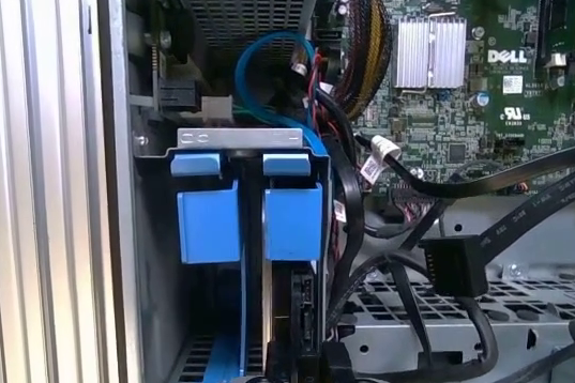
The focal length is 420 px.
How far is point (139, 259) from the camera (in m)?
0.15
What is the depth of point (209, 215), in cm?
15.2
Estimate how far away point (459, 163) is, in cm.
28.7
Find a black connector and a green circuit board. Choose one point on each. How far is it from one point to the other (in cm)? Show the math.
Black connector: pixel (456, 267), depth ≈ 9.9 cm
Green circuit board: pixel (536, 115), depth ≈ 28.4 cm
Difference in the image plane ≈ 16.1 cm
Depth difference = 28.4 - 9.9 = 18.5 cm
Total distance = √(difference in the image plane² + depth difference²) = √(16.1² + 18.5²) = 24.5 cm
